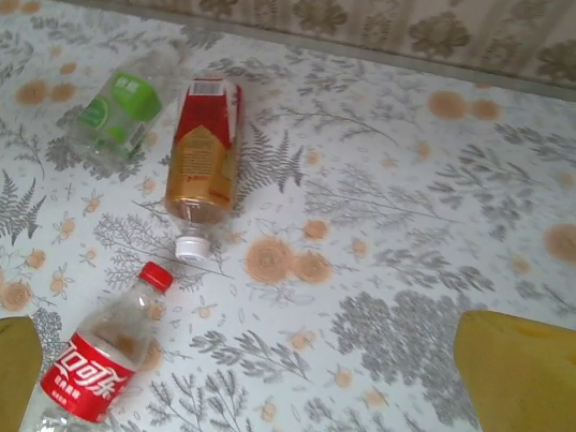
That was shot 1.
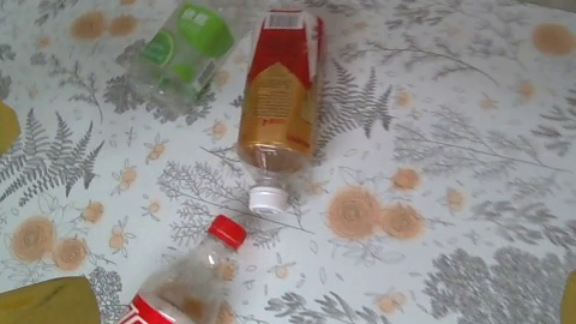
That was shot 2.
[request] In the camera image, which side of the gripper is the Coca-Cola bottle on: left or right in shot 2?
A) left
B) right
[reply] A) left
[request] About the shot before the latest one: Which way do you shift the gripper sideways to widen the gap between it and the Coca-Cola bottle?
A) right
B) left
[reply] A) right
